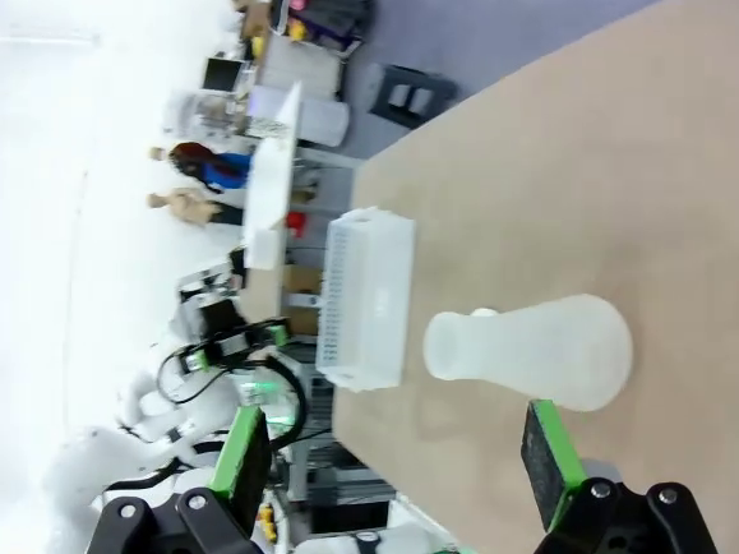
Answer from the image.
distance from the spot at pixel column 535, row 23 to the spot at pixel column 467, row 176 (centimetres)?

Looks like 156.9 cm.

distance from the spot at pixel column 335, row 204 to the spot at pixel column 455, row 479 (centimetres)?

Looks like 339.8 cm.

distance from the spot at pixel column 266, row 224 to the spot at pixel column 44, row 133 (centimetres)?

Looks like 320.3 cm.

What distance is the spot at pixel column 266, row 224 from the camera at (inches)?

Depth: 76.8 in.

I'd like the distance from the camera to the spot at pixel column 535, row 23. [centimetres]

Around 170.0 cm.

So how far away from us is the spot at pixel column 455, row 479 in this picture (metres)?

About 0.548 m.

